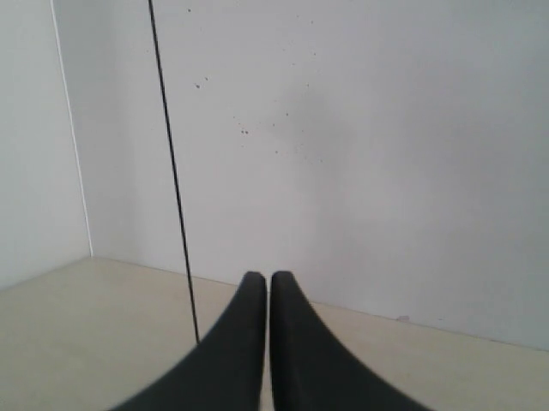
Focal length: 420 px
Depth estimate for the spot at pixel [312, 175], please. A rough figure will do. It's roughly 70 cm from the lens.
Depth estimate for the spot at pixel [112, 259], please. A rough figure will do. It's roughly 106 cm from the lens.
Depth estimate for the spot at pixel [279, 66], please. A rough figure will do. It's roughly 68 cm from the lens.
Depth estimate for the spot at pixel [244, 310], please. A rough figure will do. It's roughly 9 cm from the lens.
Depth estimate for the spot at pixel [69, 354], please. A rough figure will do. It's roughly 66 cm from the lens.
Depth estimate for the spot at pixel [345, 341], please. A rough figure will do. It's roughly 64 cm from the lens.
